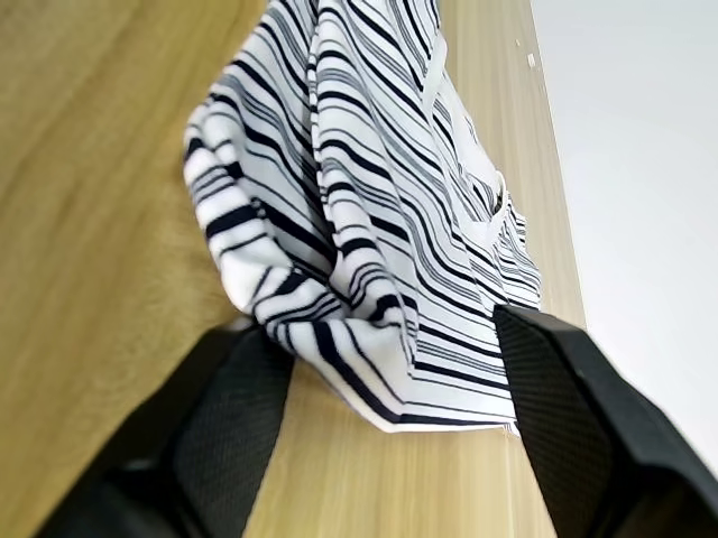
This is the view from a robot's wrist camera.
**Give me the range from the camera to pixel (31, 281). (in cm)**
8.0 cm

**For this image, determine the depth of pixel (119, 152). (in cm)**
9.4 cm

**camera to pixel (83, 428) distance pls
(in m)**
0.085 m

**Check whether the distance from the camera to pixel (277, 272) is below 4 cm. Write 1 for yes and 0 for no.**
0

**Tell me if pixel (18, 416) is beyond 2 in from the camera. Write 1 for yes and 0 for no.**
1

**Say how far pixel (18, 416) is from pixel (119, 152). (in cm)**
7.0 cm

